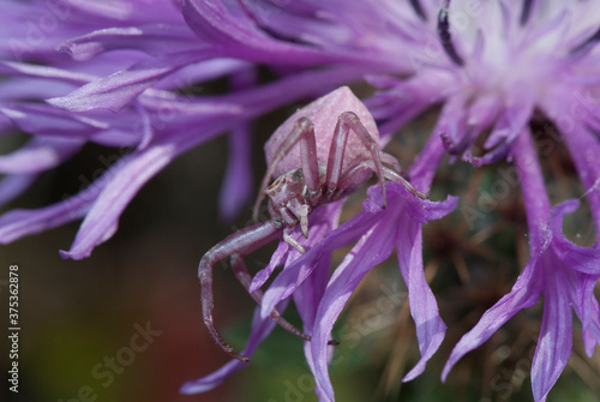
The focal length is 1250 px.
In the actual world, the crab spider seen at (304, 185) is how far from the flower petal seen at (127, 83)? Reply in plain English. The crab spider seen at (304, 185) and the flower petal seen at (127, 83) are 0.009 metres apart.
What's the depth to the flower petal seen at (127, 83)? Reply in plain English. The photo places the flower petal seen at (127, 83) at a depth of 0.055 metres.
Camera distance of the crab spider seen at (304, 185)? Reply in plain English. The depth of the crab spider seen at (304, 185) is 0.054 metres.
